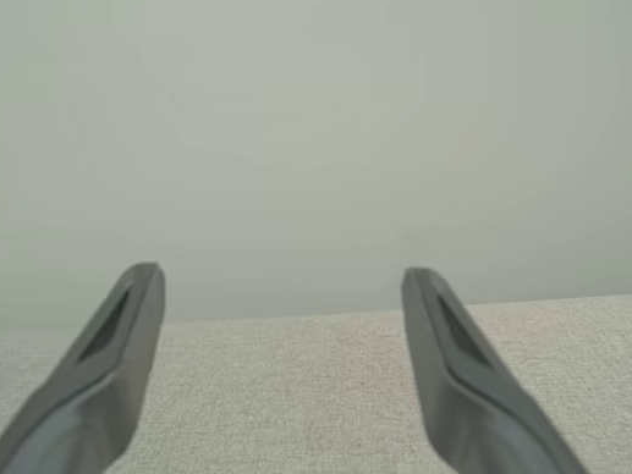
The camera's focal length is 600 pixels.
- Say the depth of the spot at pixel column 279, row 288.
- ~75.5 cm.
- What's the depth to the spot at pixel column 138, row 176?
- ~71.2 cm.
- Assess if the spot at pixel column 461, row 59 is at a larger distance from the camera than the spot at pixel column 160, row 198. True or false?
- False.
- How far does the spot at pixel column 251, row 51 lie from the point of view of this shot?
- ~63.9 cm.
